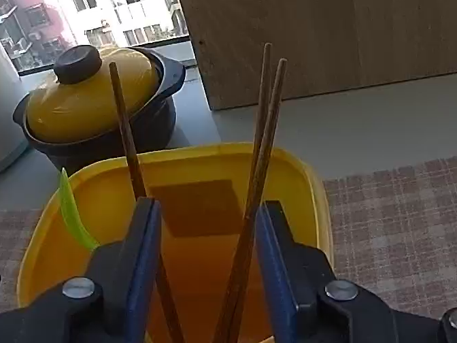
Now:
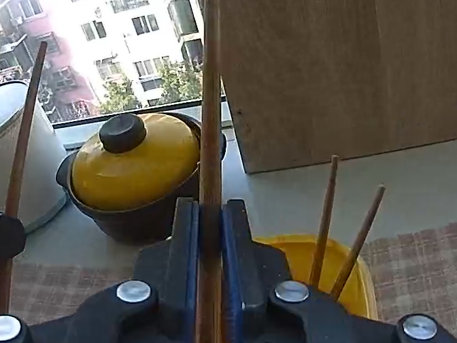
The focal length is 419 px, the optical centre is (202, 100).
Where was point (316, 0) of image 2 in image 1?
out of view
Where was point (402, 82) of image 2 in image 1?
[376, 11]
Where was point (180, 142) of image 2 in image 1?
[140, 75]
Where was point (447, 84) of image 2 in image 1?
[425, 15]
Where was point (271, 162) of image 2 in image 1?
[236, 98]
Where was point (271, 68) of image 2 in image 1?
out of view
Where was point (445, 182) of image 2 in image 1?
[425, 119]
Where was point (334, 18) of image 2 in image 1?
out of view
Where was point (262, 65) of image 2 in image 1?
out of view
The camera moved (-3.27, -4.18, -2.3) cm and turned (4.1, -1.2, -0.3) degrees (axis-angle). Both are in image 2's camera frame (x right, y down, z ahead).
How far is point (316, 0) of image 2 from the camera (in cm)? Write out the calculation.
Match in image 1: out of view, so can't triangulate
Depth ≈ 39.6 cm
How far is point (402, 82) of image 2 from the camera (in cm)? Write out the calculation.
Match in image 1: (376, 11)
Lens distortion: too large to triangulate
Depth ≈ 42.1 cm
